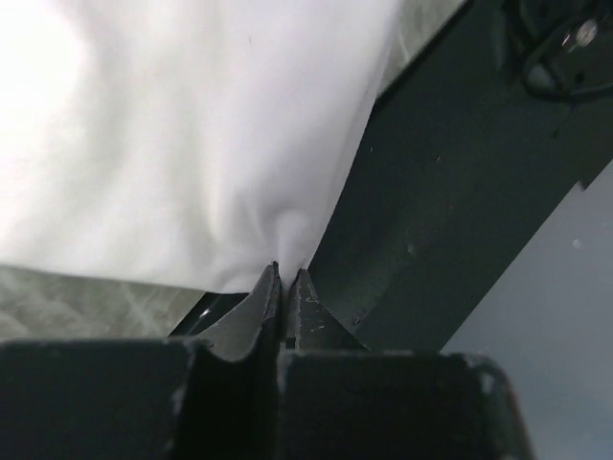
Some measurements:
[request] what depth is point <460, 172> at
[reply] 7.4 in.
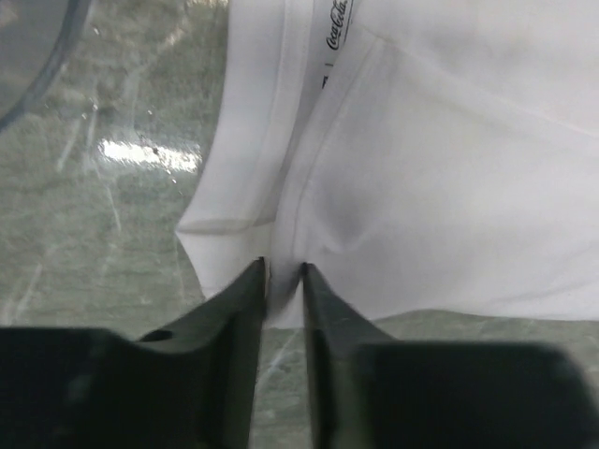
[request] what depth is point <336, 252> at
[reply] 6.6 in.
